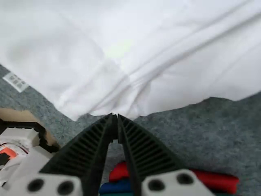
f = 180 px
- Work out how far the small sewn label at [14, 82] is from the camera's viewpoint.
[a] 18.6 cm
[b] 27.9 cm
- [a] 18.6 cm
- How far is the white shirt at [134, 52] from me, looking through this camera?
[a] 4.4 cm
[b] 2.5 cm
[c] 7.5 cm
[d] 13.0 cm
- [d] 13.0 cm
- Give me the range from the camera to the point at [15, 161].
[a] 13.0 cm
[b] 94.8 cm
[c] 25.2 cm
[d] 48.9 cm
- [c] 25.2 cm
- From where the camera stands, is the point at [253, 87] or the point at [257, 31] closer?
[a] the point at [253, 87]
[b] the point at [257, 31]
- [b] the point at [257, 31]
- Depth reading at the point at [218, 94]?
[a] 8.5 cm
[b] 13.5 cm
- [b] 13.5 cm
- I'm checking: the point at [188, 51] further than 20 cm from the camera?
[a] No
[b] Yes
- [a] No
